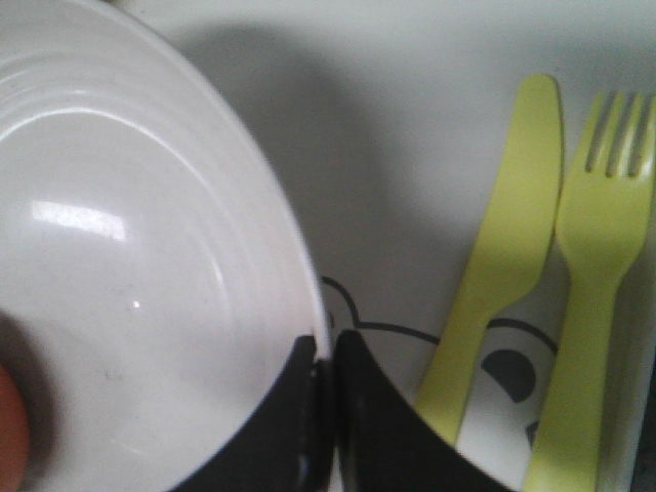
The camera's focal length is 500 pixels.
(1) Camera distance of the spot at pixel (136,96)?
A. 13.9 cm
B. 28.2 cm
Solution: A.
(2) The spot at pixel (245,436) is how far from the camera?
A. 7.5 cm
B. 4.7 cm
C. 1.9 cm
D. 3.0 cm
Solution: A.
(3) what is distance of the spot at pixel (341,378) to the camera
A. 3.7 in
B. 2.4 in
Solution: A.
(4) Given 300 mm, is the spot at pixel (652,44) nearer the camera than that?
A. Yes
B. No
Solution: A.
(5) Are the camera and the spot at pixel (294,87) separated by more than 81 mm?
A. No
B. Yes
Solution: B.
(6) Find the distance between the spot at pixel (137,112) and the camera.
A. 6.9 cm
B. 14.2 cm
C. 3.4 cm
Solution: B.
